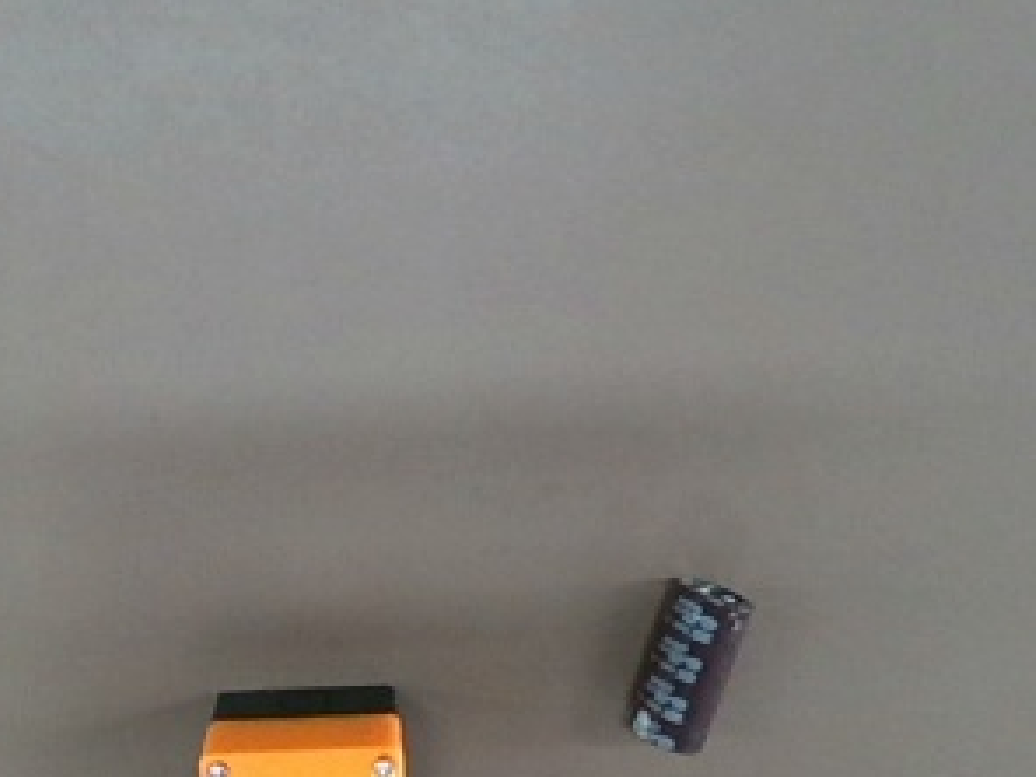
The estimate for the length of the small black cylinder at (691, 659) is 0.07 m.
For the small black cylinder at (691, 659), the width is 0.03 m.
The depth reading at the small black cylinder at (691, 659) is 0.51 m.
